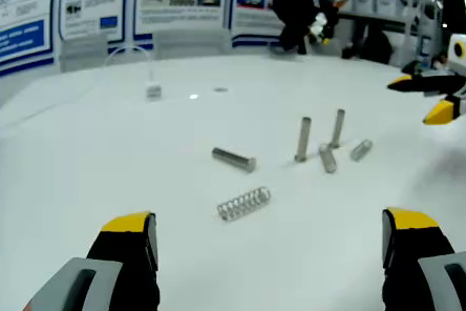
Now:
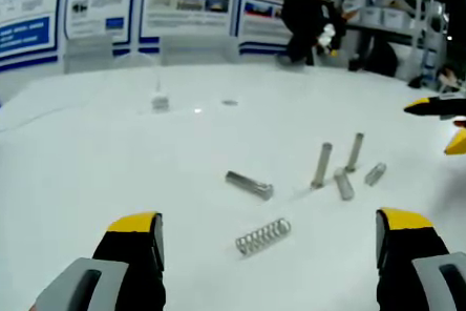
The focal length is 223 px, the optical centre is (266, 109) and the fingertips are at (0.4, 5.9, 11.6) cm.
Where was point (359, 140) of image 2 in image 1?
[341, 116]
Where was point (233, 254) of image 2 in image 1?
[217, 220]
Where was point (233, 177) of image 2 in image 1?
[219, 153]
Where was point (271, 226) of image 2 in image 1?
[252, 194]
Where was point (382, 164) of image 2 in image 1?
[368, 141]
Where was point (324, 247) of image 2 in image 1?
[305, 215]
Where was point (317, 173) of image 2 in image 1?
[300, 147]
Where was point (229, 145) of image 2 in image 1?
[217, 127]
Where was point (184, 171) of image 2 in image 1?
[174, 151]
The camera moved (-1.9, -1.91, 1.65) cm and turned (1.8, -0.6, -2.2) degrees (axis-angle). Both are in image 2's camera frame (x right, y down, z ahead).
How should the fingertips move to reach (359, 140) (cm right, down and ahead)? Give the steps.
In image 1: (341, 116)
Lens distortion: too large to triangulate
Depth ≈ 28.2 cm
Right of the camera ≈ 12.6 cm
Down from the camera ≈ 4.1 cm
From the fingertips = (right, down, depth) - fingertips = (12.6, 4.1, 28.2) - (0.4, 5.9, 11.6) = (12.2, -1.8, 16.6) cm
Between the fingers? no
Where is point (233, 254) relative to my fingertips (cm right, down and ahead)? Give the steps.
In image 1: (217, 220)
Lens distortion: too large to triangulate
Depth ≈ 15.8 cm
Right of the camera ≈ -2.8 cm
Down from the camera ≈ 12.2 cm
From the fingertips = (right, down, depth) - fingertips = (-2.8, 12.2, 15.8) - (0.4, 5.9, 11.6) = (-3.2, 6.3, 4.2) cm
Between the fingers? no
